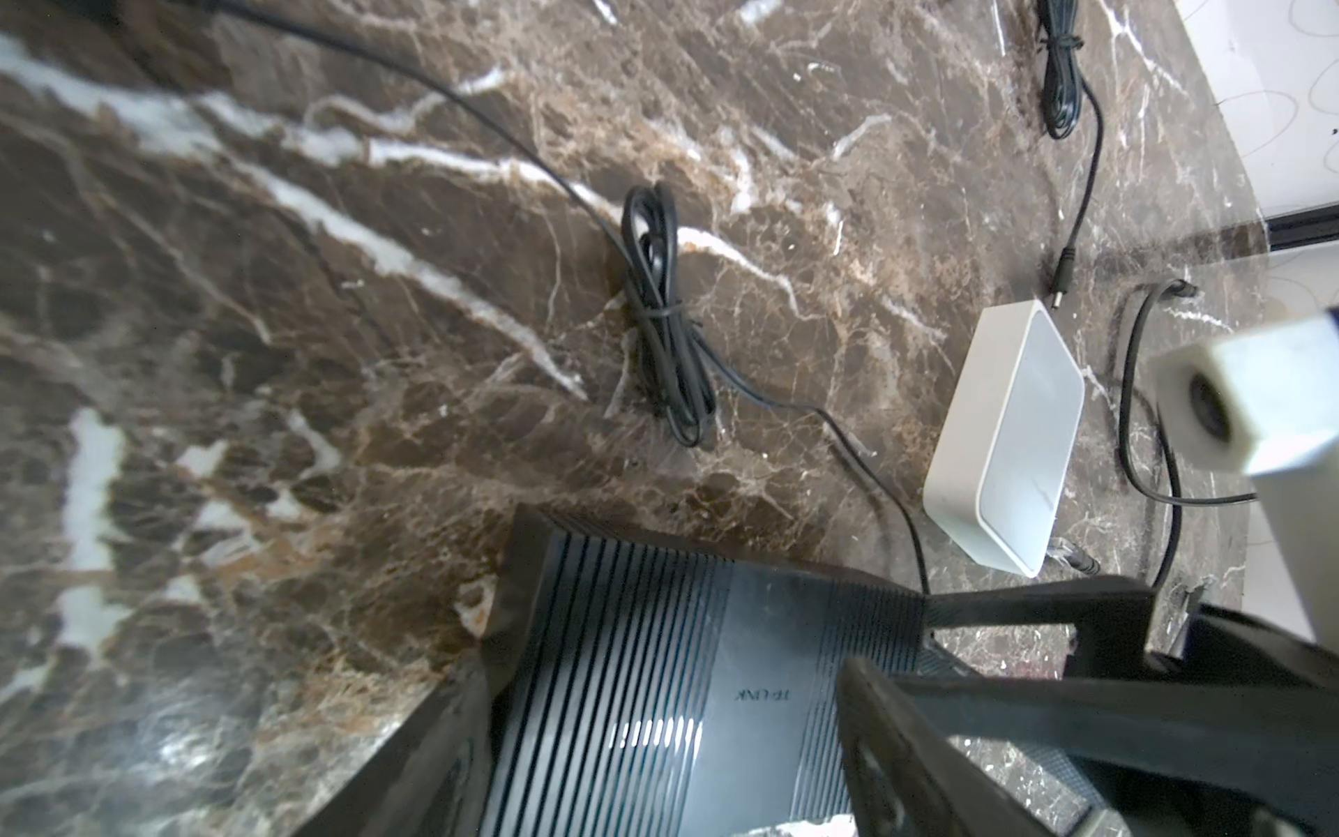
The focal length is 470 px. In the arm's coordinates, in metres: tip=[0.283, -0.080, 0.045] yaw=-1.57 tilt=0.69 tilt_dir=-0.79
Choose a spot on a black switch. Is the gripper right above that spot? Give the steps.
Black switch: at (637, 653)
Where the gripper would land: (632, 664)
Gap right in the picture ≈ 0.001 m
Gap up in the picture ≈ 0.002 m
Picture right, in the arm's axes = (cos(yaw), sin(yaw)) = (cos(-1.57), sin(-1.57)) = (0.001, -1.000)
Picture up, in the arm's axes = (-sin(yaw), cos(yaw)) = (1.000, 0.001)
Move = gap right × picture right + gap up × picture up = 0.001 × (0.001, -1.000) + 0.002 × (1.000, 0.001) = (0.002, -0.001) m
Target = tip + move = (0.283, -0.080) + (0.002, -0.001) = (0.285, -0.081) m
Distance to move = √(0.002² + (-0.001)²) = 0.002 m
Lined up (within 0.02 m)? 0.002 < 0.02, so yes
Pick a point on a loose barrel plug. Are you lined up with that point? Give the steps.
Loose barrel plug: at (1064, 269)
Where the gripper would land: (632, 664)
Gap right in the picture ≈ 0.282 m
Gap up in the picture ≈ 0.127 m
Picture right, in the arm's axes = (cos(yaw), sin(yaw)) = (cos(-1.57), sin(-1.57)) = (0.001, -1.000)
Picture up, in the arm's axes = (-sin(yaw), cos(yaw)) = (1.000, 0.001)
Move = gap right × picture right + gap up × picture up = 0.282 × (0.001, -1.000) + 0.127 × (1.000, 0.001) = (0.127, -0.282) m
Target = tip + move = (0.283, -0.080) + (0.127, -0.282) = (0.410, -0.362) m
Distance to move = √(0.127² + (-0.282)²) = 0.309 m
Lined up (within 0.02 m)? 0.309 ≥ 0.02, so no
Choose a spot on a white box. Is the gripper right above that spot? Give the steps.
White box: at (1015, 434)
Where the gripper would land: (632, 664)
Gap right in the picture ≈ 0.188 m
Gap up in the picture ≈ 0.043 m
Picture right, in the arm's axes = (cos(yaw), sin(yaw)) = (cos(-1.57), sin(-1.57)) = (0.001, -1.000)
Picture up, in the arm's axes = (-sin(yaw), cos(yaw)) = (1.000, 0.001)
Move = gap right × picture right + gap up × picture up = 0.188 × (0.001, -1.000) + 0.043 × (1.000, 0.001) = (0.043, -0.188) m
Target = tip + move = (0.283, -0.080) + (0.043, -0.188) = (0.326, -0.268) m
Distance to move = √(0.043² + (-0.188)²) = 0.193 m
Lined up (within 0.02 m)? 0.193 ≥ 0.02, so no
